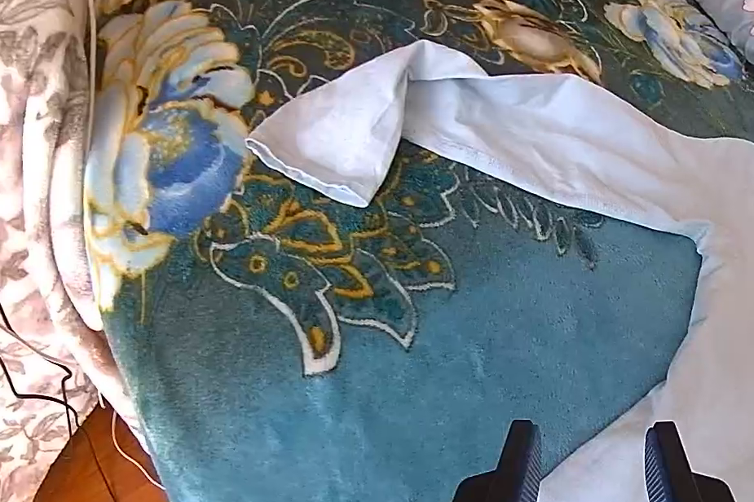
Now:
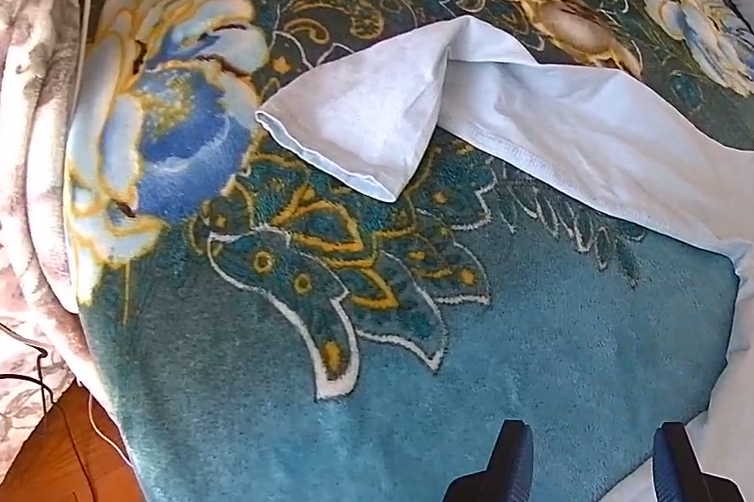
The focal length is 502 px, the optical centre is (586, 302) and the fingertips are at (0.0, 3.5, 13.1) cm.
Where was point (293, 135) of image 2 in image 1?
[278, 157]
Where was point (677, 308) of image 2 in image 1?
[637, 286]
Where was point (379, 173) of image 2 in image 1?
[352, 183]
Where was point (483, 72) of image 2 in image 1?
[443, 89]
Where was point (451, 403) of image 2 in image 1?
[421, 375]
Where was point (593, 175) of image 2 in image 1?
[551, 172]
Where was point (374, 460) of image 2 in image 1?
[355, 425]
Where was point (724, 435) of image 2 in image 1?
[685, 400]
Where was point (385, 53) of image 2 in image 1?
[353, 79]
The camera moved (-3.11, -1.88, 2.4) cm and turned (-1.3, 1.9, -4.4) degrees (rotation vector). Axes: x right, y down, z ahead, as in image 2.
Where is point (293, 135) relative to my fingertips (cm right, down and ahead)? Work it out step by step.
Same point in image 1: (278, 157)
Lens distortion: too large to triangulate
Depth by eye ≈ 18.5 cm
Right of the camera ≈ -12.9 cm
Down from the camera ≈ -7.4 cm
Offset = (right, down, depth) - fingertips = (-12.9, -7.4, 18.5) - (0.0, 3.5, 13.1) = (-12.9, -10.9, 5.4) cm
If I closed now, would that point be between the fingertips? no
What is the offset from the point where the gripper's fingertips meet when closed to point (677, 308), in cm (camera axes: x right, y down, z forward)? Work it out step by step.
Same point in image 1: (637, 286)
Lens distortion: small
With the camera's turn undone = (637, 286) rotated by (1.3, -1.9, 4.4) degrees = (622, 278)
Shift in x = 622 - 677 = -55 px
Pixels from centre = 622 - 586 = 36 px
Depth = (focal length * move right - pixels from centre * move ahead) / shift = (502 * (-3.11) - 36 * 2.4) / (-55) = (-1561.22 - 86.4) / (-55) = -1647.62 / (-55) = 30.0 cm
Right of the camera = (x - centre x) * depth / focal length = (677 - 586) * 30.0 / 502 = 5.4 cm
Down from the camera = (y - centre y) * depth / focal length = (308 - 302) * 30.0 / 502 = 0.4 cm
Offset = (right, down, depth) - fingertips = (5.4, 0.4, 30.0) - (0.0, 3.5, 13.1) = (5.4, -3.1, 16.9) cm
If I closed now, would that point be between the fingertips? no
